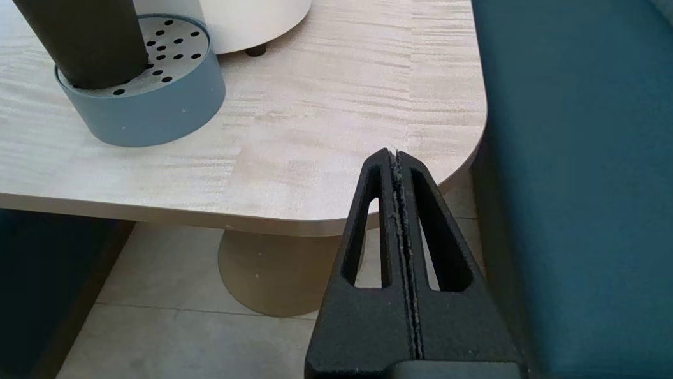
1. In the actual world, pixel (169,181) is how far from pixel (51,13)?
My estimate is 0.131 metres.
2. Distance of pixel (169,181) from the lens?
It's 0.318 metres away.
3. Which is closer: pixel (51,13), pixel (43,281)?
Pixel (51,13), I think.
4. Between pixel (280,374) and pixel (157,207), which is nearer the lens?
Pixel (157,207) is closest.
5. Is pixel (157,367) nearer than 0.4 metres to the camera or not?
No.
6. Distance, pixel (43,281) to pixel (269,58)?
About 0.748 metres, straight-line.
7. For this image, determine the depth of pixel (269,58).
It's 0.418 metres away.
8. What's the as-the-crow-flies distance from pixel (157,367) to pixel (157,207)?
It's about 0.810 metres.
